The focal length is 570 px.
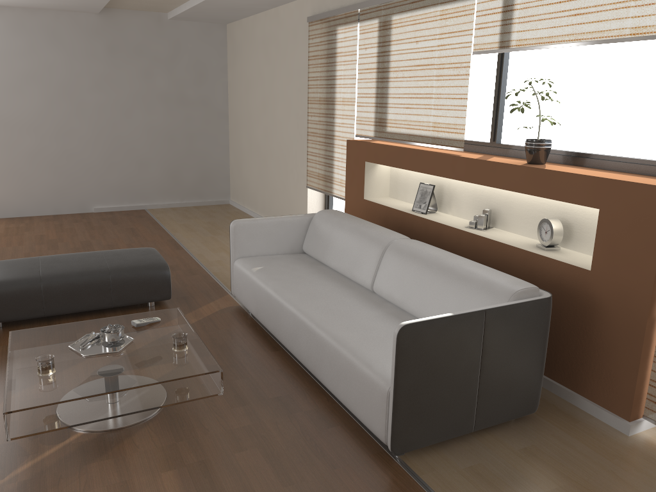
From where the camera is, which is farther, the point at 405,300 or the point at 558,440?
the point at 405,300

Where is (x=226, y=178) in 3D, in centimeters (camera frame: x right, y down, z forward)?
(-149, -99, 836)

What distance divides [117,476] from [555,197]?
2493 millimetres

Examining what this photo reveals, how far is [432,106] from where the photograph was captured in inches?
157

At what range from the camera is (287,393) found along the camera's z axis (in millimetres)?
3055

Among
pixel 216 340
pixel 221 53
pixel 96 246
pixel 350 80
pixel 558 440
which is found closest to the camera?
pixel 558 440

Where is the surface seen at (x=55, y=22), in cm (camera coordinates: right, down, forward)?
(-332, -273, 692)

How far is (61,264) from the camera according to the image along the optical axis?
406 cm

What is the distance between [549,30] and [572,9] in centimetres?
16

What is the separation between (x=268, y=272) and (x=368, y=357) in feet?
4.64

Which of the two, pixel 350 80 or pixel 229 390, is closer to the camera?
pixel 229 390

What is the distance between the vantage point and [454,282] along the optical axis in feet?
9.64

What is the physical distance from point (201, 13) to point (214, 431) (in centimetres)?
569

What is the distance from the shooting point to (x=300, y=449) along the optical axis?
257 cm

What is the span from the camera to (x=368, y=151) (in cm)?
464

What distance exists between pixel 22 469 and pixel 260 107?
534 cm

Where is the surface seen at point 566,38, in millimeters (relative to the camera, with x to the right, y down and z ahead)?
(1238, -1078, 2947)

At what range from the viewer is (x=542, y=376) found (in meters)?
2.77

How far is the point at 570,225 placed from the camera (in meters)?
3.24

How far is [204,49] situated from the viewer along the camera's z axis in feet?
25.5

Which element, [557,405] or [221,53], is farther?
[221,53]

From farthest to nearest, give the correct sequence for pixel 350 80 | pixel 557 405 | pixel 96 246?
pixel 96 246, pixel 350 80, pixel 557 405

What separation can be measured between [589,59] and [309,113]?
122 inches
